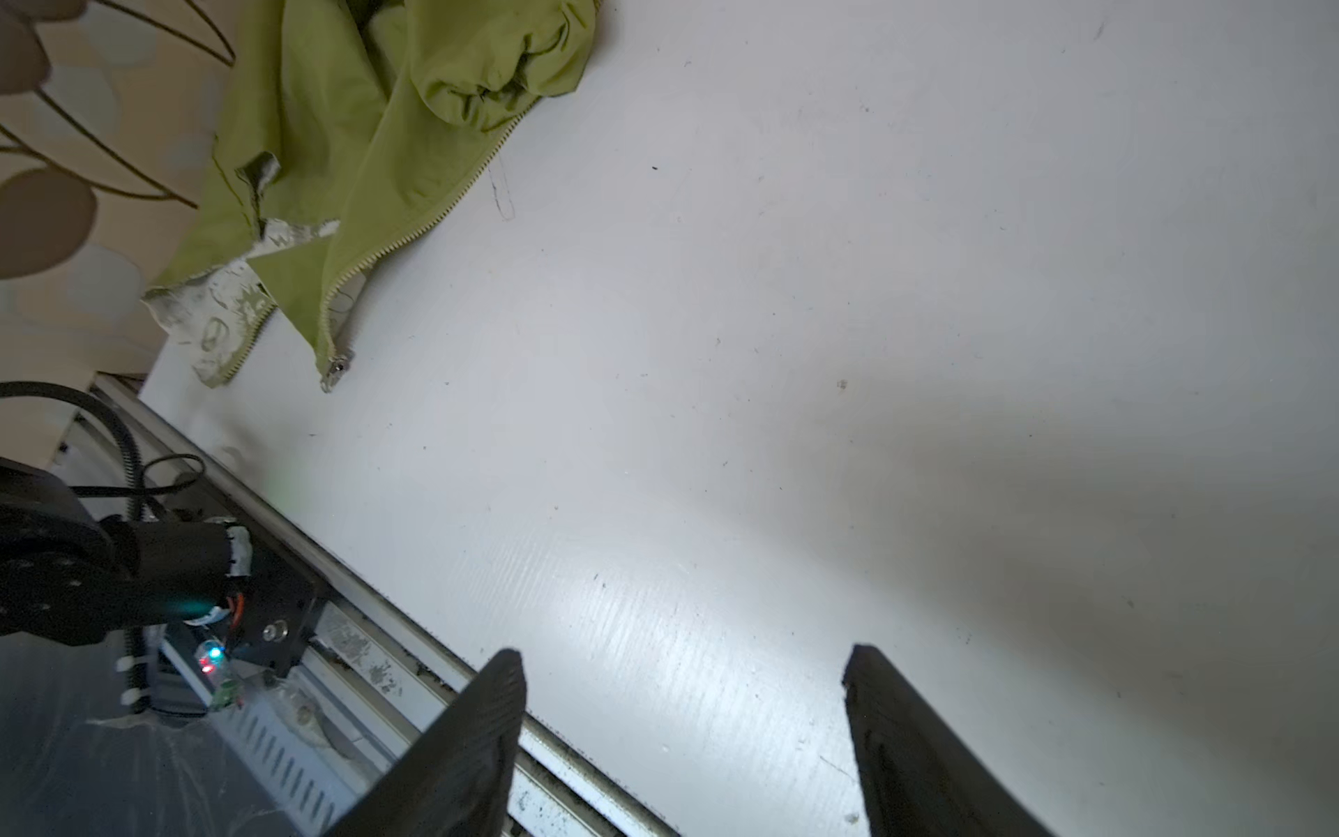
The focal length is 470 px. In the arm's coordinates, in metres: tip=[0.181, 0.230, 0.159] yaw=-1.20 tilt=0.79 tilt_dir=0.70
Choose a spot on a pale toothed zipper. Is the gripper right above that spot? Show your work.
Pale toothed zipper: at (405, 240)
Where the gripper would land: (774, 598)
Gap right in the image ~ -0.279 m
Gap up in the image ~ 0.244 m
Image right, in the arm's axes = (cos(yaw), sin(yaw)) = (cos(-1.20), sin(-1.20)) = (0.362, -0.932)
Image up, in the arm's axes = (-sin(yaw), cos(yaw)) = (0.932, 0.362)
Move = gap right * image right + gap up * image up = -0.279 * (0.362, -0.932) + 0.244 * (0.932, 0.362) = (0.126, 0.348) m
Goal = tip + move = (0.181, 0.230) + (0.126, 0.348) = (0.307, 0.578) m
Length of the move = sqrt(0.126**2 + 0.348**2) = 0.370 m
Lined up (within 0.02 m)? 0.370 >= 0.02, so no
